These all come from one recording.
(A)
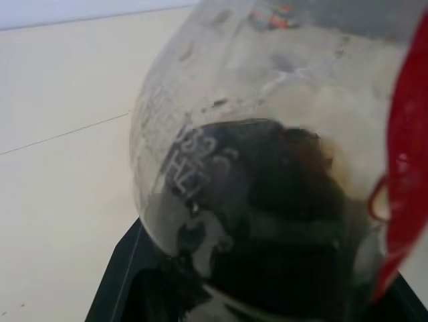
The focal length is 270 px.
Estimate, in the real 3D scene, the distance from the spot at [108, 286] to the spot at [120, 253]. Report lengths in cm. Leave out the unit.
0.9
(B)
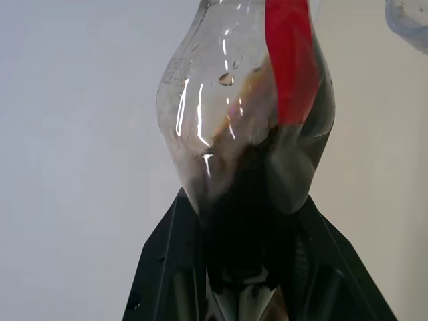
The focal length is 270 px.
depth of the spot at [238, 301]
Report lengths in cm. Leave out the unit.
7.2
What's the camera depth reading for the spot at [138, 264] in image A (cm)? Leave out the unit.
6.5
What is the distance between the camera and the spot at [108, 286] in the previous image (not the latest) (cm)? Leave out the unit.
6.0
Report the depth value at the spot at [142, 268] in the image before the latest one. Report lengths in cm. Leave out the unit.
6.4
